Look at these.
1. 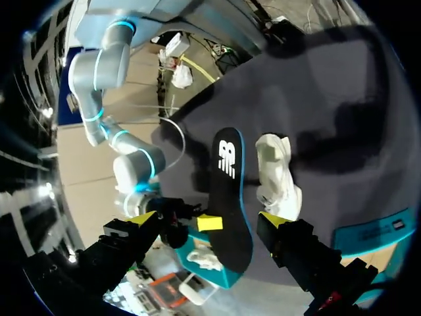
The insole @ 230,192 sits twenty centimetres from the camera.
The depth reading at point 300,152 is thirty-five centimetres.
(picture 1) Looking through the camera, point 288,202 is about thirty-three centimetres away.
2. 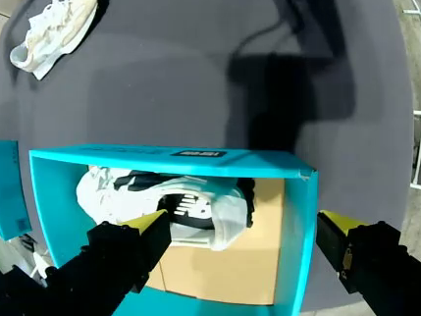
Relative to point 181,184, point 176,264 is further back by eleven centimetres.
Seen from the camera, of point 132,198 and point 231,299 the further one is point 231,299.
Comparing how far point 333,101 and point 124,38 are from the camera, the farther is point 124,38.
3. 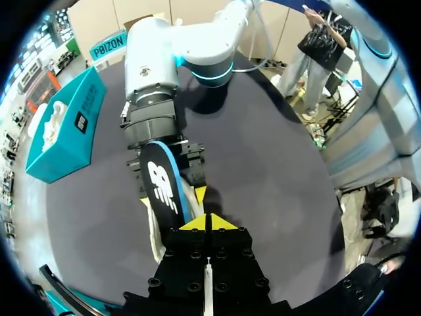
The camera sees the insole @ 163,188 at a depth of fourteen centimetres.
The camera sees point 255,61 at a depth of one hundred eighty-one centimetres.
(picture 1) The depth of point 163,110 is two hundred thirty-three centimetres.
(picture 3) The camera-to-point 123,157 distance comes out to thirty centimetres.
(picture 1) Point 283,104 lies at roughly thirty-seven centimetres from the camera.
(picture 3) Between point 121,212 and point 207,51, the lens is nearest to point 207,51.
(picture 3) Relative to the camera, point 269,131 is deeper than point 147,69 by eighteen centimetres.
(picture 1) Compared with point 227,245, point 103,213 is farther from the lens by one hundred thirty-three centimetres.
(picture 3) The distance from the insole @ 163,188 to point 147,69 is seventeen centimetres.
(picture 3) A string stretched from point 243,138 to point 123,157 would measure thirty centimetres.
